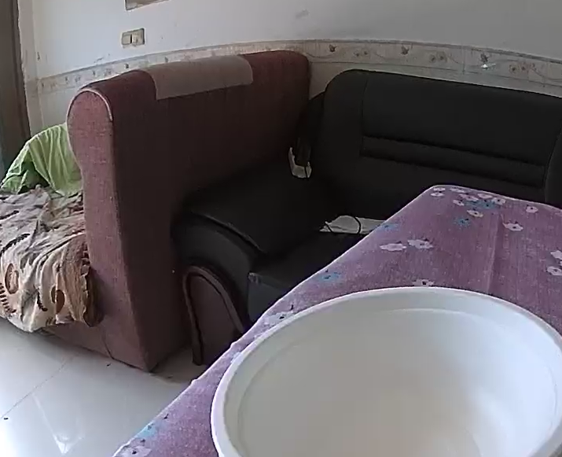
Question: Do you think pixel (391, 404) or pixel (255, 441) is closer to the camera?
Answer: pixel (255, 441)

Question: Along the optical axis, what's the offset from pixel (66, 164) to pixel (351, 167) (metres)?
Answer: -0.64 meters

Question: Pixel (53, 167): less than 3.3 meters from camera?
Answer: yes

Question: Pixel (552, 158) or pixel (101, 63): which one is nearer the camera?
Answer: pixel (552, 158)

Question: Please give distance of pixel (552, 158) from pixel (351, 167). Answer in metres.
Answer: 0.65 meters

